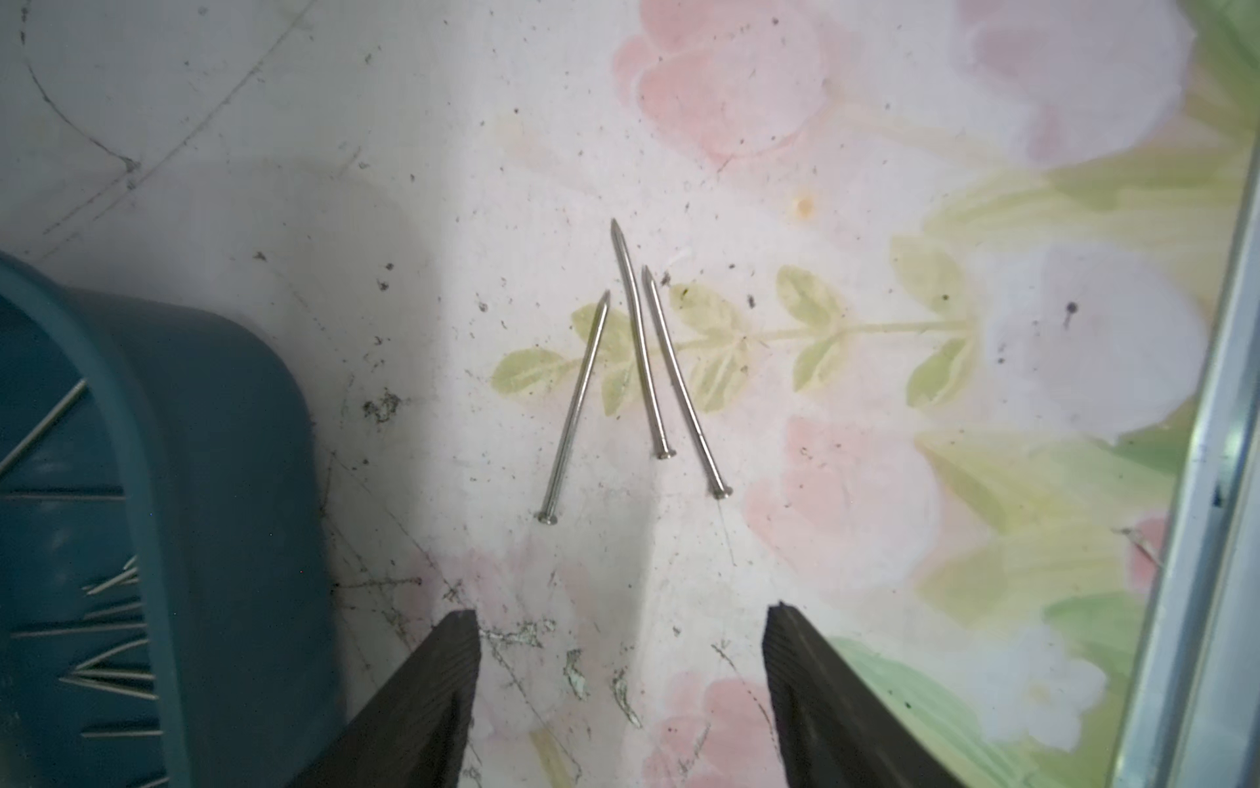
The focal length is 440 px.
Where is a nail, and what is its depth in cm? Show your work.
Position in the image: (719, 488)
Edges: (644, 282), (724, 497)
Apparent size = sqrt((724 - 644)^2 + (497 - 282)^2) = 229 px
Actual size ≈ 7.2 cm
Depth = focal length * actual size / apparent size = 440 * 7.2 / 229 = 13.8 cm
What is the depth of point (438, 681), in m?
0.077
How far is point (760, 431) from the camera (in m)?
0.149
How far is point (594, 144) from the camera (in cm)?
14.4
